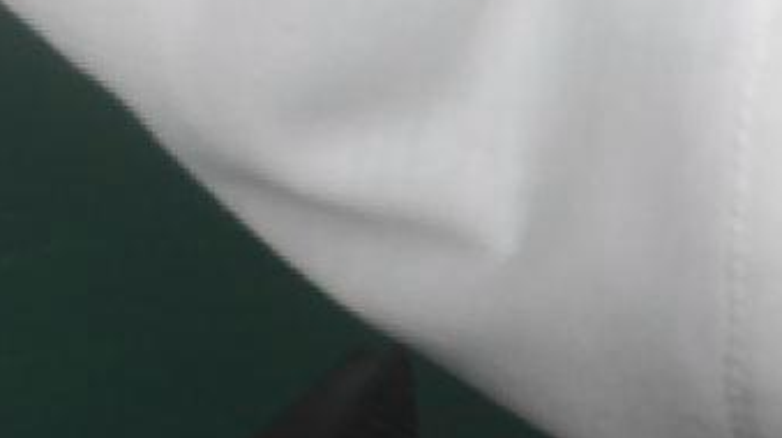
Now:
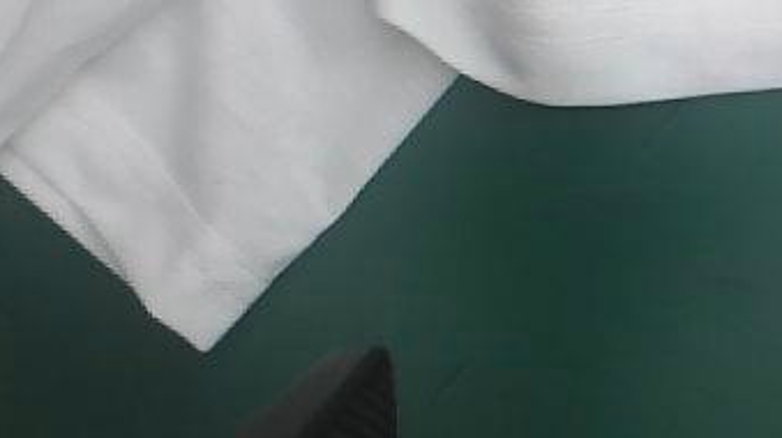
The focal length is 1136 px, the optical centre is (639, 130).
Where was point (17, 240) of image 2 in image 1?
[50, 116]
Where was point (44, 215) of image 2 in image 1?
[85, 74]
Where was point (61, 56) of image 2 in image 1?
out of view
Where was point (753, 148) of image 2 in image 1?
out of view
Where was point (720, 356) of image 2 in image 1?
out of view
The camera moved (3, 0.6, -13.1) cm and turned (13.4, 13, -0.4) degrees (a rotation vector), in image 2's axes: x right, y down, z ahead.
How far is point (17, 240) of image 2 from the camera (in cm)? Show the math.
Match in image 1: (50, 116)
Lens distortion: small
Without the rotation = (50, 116) rotated by (-13.4, -13, 0.4) degrees = (-353, 402)
Parallax in x = -353 − 17 = -370 px
Pixels from centre = -353 − 639 = -992 px
Depth = (focal length × move right − pixels from centre × move ahead) / parallax = (1136 × 3 − (-992) × (-13.1)) / (-370) = (3408 − 12995.2) / (-370) = -9587.2 / (-370) = 25.9 cm
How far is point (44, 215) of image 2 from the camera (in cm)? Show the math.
Match in image 1: (85, 74)
Lens distortion: small
Without the rotation = (85, 74) rotated by (-13.4, -13, 0.4) degrees = (-296, 350)
Parallax in x = -296 − 44 = -340 px
Pixels from centre = -296 − 639 = -935 px
Depth = (focal length × move right − pixels from centre × move ahead) / parallax = (1136 × 3 − (-935) × (-13.1)) / (-340) = (3408 − 12248.5) / (-340) = -8840.5 / (-340) = 26.0 cm
